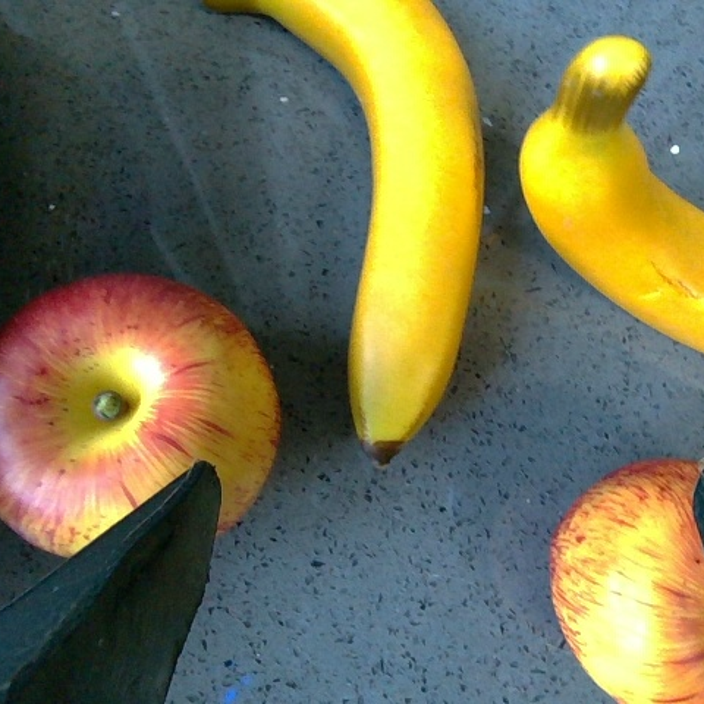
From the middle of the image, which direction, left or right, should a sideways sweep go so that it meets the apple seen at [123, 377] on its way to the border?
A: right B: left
B: left

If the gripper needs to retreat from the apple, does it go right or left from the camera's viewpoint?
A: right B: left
A: right

